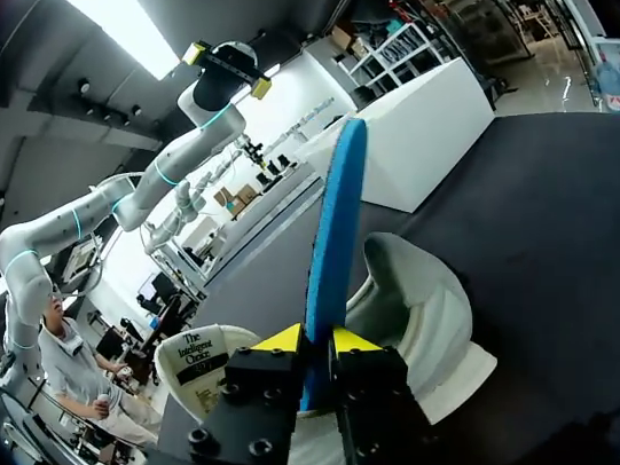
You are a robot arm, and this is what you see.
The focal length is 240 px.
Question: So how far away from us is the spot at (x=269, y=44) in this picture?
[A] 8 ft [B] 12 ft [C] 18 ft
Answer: [B] 12 ft

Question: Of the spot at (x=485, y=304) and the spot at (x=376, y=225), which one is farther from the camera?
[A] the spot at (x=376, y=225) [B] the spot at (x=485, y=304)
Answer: [A] the spot at (x=376, y=225)

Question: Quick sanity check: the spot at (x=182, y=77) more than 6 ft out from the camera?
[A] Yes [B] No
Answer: [A] Yes

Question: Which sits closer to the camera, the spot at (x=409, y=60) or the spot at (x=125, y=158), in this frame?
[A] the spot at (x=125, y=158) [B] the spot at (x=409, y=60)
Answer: [B] the spot at (x=409, y=60)

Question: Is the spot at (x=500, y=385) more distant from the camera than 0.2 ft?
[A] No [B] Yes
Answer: [B] Yes

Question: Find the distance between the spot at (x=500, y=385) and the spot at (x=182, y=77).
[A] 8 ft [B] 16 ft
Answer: [B] 16 ft

